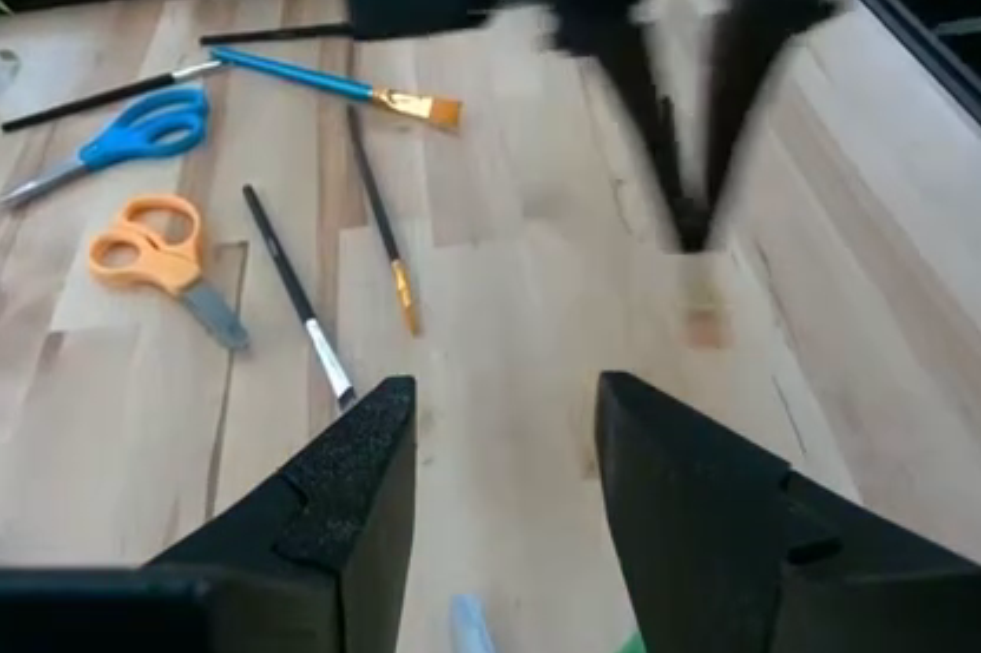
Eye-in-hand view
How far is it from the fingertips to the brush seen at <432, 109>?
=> 0.321 meters.
